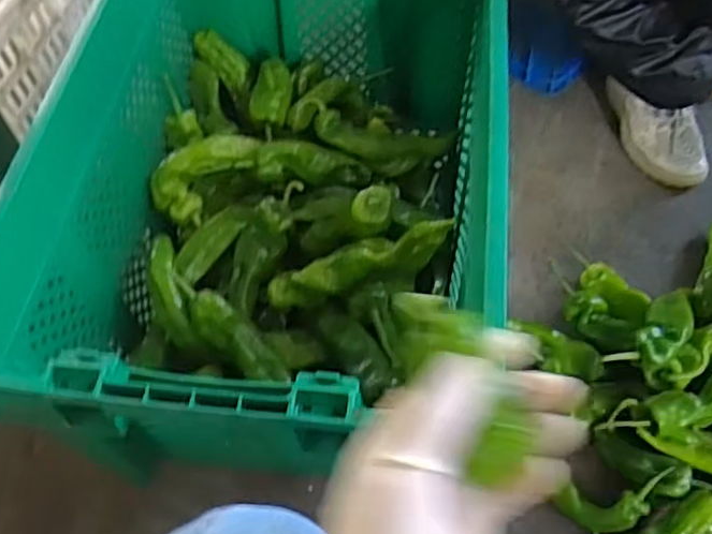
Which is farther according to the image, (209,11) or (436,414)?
(209,11)

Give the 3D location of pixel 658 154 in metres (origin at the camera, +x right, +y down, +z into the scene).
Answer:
(0.426, -0.158, 1.032)

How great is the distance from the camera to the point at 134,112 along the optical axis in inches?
29.93

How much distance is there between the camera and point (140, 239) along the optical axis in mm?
790

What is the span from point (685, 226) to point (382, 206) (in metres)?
0.545

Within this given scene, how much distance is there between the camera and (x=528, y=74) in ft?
3.799

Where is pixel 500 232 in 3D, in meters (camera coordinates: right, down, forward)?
(0.105, -0.025, 0.532)

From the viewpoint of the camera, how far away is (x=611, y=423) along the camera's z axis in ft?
2.701

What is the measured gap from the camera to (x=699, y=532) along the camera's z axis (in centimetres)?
74.4

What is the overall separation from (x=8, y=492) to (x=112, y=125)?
47.8cm

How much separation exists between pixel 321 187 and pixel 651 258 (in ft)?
1.544

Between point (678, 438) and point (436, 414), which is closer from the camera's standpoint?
point (436, 414)

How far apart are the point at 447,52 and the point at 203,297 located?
448mm

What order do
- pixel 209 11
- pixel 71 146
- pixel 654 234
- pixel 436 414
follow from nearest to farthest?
pixel 436 414 < pixel 71 146 < pixel 209 11 < pixel 654 234

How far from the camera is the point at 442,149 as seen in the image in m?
0.856

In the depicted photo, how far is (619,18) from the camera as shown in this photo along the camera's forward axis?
0.873m

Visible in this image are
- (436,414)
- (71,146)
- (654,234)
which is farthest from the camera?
(654,234)

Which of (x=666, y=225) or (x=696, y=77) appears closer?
(x=696, y=77)

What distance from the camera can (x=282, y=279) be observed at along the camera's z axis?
28.90 inches

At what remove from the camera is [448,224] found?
2.139 feet

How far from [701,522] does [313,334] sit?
0.437 meters

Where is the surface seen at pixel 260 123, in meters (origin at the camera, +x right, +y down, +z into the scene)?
(-0.111, -0.166, 0.854)

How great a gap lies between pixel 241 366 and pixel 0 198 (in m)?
0.256
